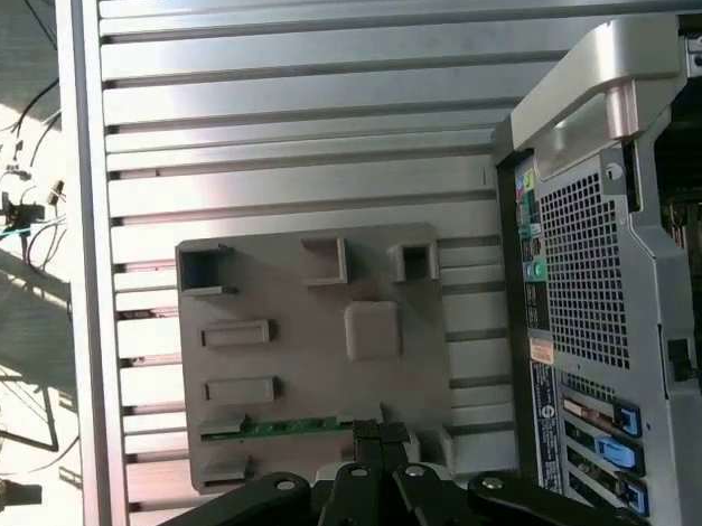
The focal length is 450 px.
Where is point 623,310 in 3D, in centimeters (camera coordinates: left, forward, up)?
(-14.7, 23.6, -2.6)

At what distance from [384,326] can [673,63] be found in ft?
0.625

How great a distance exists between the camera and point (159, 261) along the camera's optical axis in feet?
1.223

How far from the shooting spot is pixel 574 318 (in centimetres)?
28.4

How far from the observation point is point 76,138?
1.224ft

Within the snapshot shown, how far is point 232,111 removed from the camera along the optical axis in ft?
1.244

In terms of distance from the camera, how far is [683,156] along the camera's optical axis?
367 mm

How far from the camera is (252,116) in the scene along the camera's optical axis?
380 mm

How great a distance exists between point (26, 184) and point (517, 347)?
1342mm

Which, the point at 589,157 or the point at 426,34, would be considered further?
the point at 426,34

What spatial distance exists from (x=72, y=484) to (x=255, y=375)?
1155mm

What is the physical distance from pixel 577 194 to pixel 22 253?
54.05 inches

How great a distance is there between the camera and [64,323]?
1181mm

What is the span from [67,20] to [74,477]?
3.968 feet

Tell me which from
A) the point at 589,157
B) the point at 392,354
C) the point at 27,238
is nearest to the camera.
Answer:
the point at 392,354

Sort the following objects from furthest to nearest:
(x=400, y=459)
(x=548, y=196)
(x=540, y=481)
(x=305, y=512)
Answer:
(x=540, y=481) > (x=548, y=196) > (x=400, y=459) > (x=305, y=512)

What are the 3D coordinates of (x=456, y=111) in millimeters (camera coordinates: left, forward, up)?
(-91, 383, 130)

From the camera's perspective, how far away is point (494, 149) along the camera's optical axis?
364 millimetres

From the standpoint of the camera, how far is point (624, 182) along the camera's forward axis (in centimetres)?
22.6

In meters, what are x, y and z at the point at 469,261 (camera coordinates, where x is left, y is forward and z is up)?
(-0.101, 0.376, 0.001)

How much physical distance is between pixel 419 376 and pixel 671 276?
0.664 feet

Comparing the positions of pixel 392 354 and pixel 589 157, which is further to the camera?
pixel 589 157

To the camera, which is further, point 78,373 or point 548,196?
point 78,373
